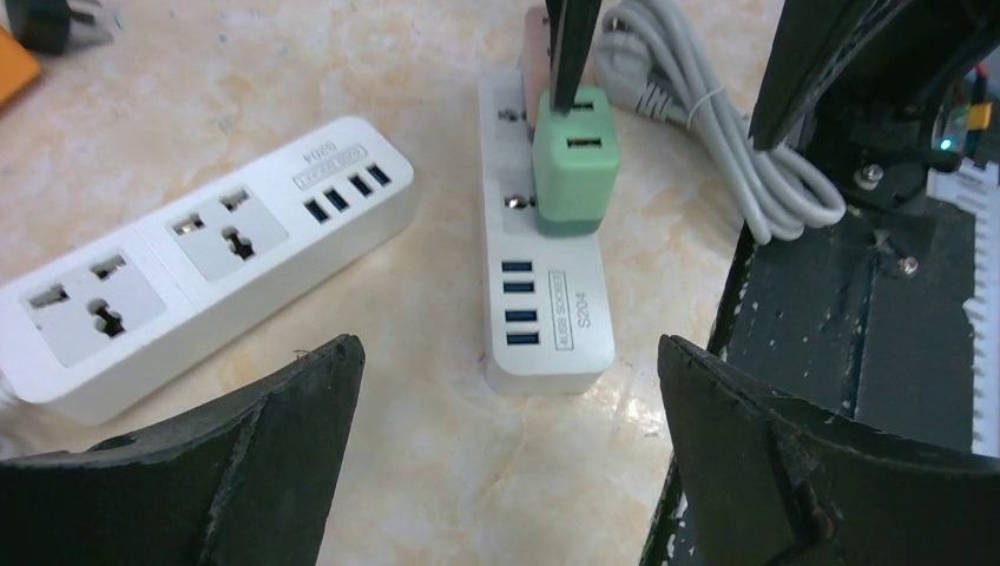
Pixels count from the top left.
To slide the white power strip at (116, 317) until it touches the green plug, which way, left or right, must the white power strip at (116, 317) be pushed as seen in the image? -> right
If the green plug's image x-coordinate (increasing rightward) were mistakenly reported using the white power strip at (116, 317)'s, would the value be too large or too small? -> too small
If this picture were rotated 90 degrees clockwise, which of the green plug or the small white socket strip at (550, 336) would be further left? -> the small white socket strip
